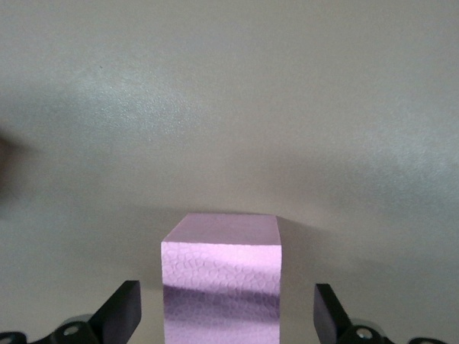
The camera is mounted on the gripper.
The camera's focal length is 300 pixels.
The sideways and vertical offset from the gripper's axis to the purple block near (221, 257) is 2 millimetres to the left and 30 millimetres up.
